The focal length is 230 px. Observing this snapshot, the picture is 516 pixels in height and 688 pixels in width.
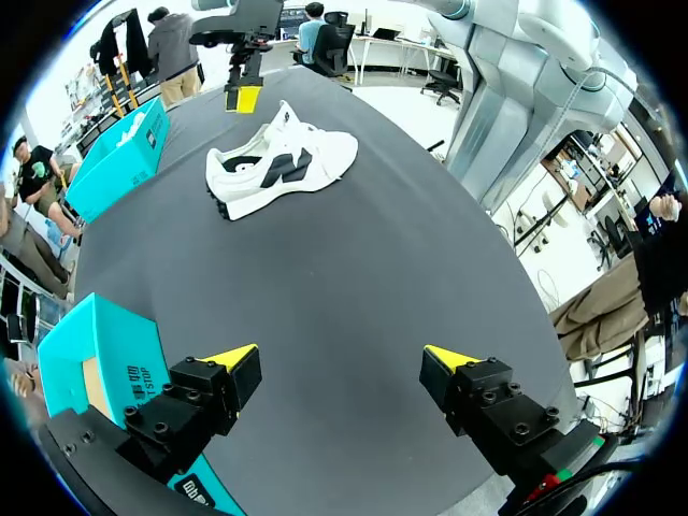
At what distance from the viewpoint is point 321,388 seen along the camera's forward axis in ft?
0.842

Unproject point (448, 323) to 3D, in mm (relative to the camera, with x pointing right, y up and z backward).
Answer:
(159, -89, -304)

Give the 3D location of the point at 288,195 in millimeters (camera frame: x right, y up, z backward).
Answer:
(-97, 123, -389)

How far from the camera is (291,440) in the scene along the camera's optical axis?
0.221m

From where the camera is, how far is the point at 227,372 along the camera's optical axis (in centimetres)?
6.9

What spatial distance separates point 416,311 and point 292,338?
0.176 m

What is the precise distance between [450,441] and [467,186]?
0.800 m

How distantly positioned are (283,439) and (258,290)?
0.211 metres

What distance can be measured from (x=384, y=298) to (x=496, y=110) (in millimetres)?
651

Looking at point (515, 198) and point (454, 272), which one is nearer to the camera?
point (454, 272)

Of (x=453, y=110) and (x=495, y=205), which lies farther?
(x=453, y=110)

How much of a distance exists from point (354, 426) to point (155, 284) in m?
0.384

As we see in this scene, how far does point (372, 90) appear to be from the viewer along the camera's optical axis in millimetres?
2287

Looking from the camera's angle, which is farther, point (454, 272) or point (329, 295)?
point (454, 272)

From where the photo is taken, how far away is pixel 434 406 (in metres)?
0.250

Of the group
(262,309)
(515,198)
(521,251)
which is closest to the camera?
(262,309)

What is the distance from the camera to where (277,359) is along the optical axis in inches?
10.57

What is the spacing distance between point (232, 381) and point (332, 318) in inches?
9.18

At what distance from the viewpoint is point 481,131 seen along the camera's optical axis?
53.2 centimetres

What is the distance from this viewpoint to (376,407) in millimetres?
249

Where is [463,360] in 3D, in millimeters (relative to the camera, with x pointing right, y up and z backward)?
(56, -45, -88)

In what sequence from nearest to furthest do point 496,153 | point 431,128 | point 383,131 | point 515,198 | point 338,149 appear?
point 338,149
point 383,131
point 496,153
point 515,198
point 431,128

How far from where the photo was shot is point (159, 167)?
42.4 cm
